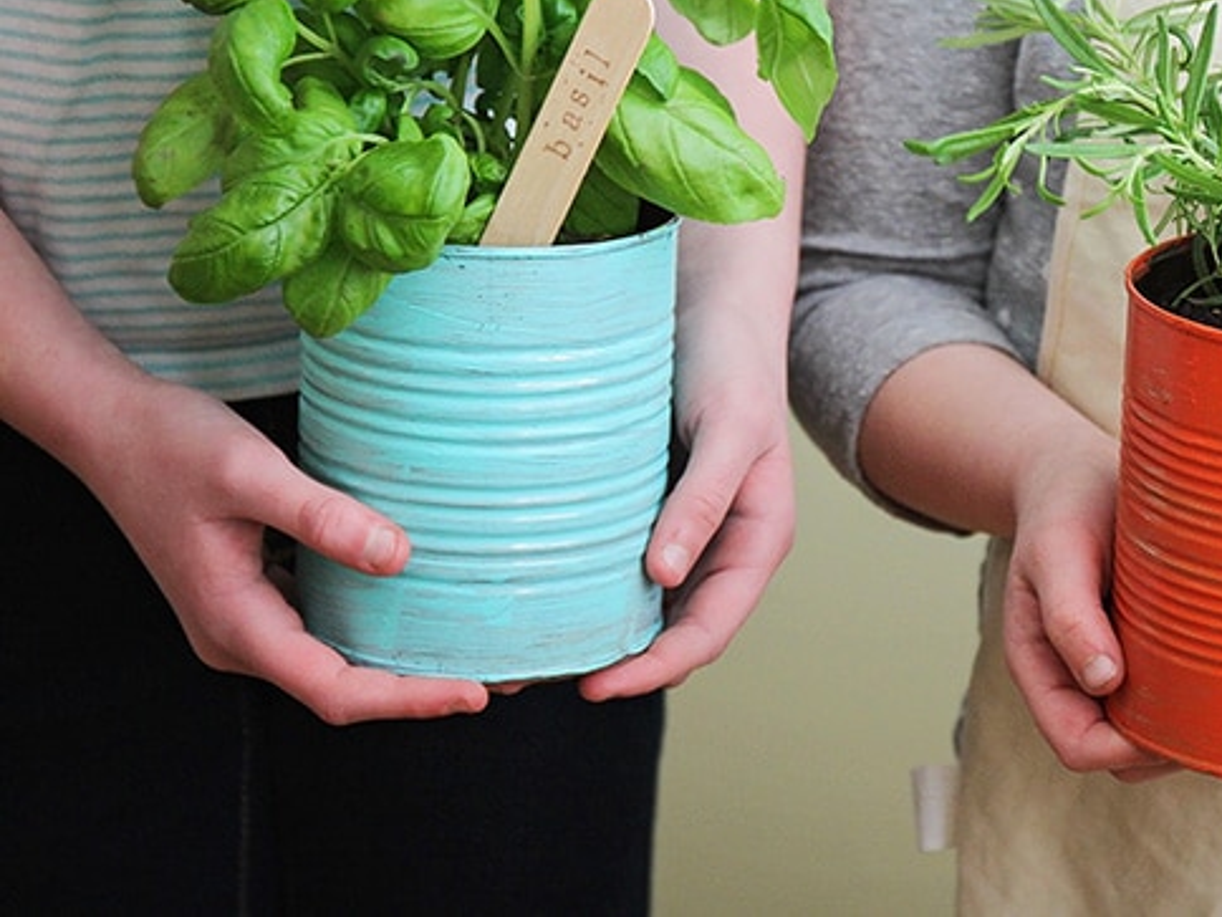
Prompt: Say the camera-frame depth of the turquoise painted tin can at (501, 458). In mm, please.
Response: around 964 mm

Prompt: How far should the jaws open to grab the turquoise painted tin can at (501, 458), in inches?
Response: around 3.9 in

